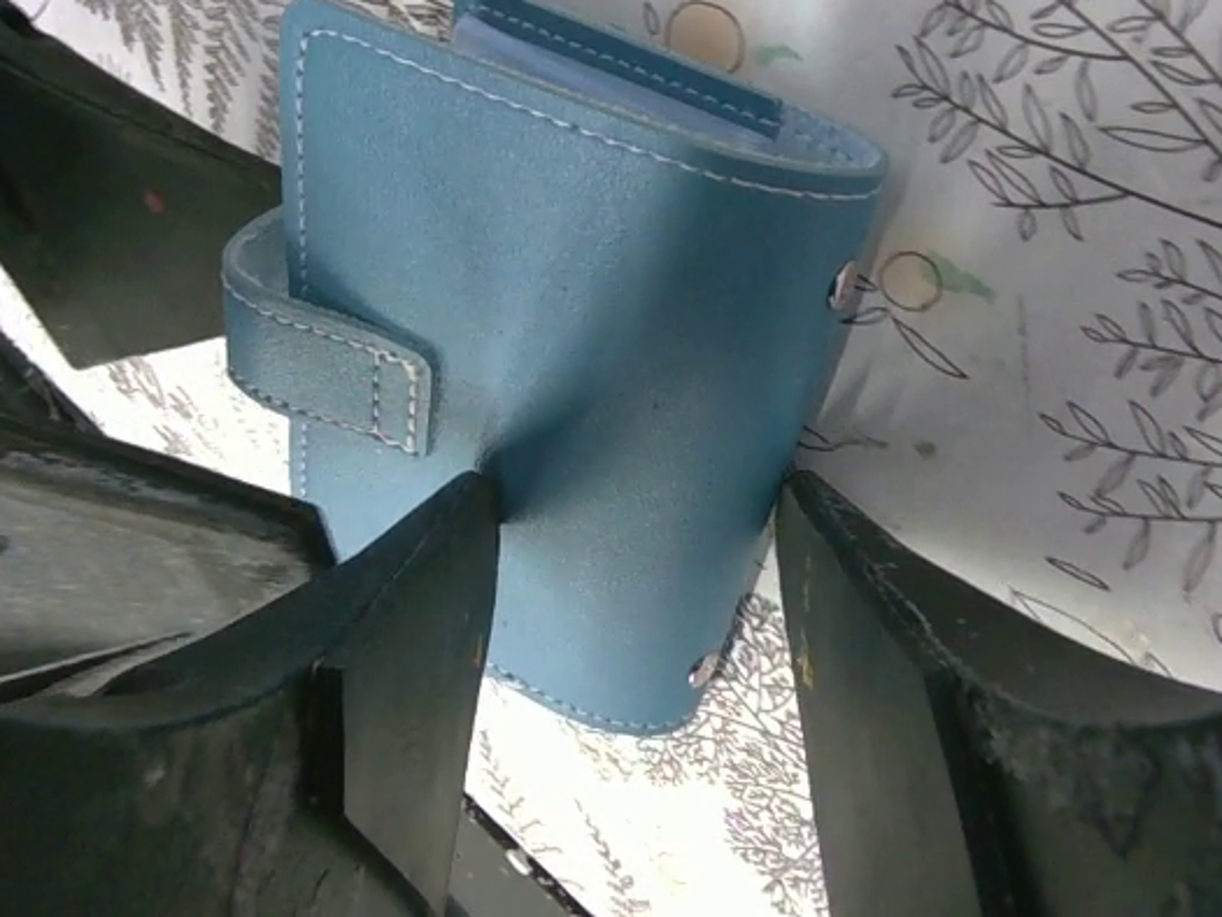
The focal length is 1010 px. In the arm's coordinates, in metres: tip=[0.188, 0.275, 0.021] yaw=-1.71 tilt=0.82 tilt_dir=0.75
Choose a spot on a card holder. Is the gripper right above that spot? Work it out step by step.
Card holder: pixel (527, 287)
Spot straight below the gripper: (637, 493)
Error right in the picture ~ -0.004 m
Error up in the picture ~ 0.036 m
Picture right, in the arm's axes = (cos(yaw), sin(yaw)) = (cos(-1.71), sin(-1.71)) = (-0.139, -0.990)
Picture up, in the arm's axes = (-sin(yaw), cos(yaw)) = (0.990, -0.139)
Move = error right * picture right + error up * picture up = -0.004 * (-0.139, -0.990) + 0.036 * (0.990, -0.139) = (0.036, -0.001) m
New position = tip + move = (0.188, 0.275) + (0.036, -0.001) = (0.224, 0.274) m
Distance to move = sqrt(0.036**2 + (-0.001)**2) = 0.036 m
Lined up (within 0.02 m)? 0.036 >= 0.02, so no
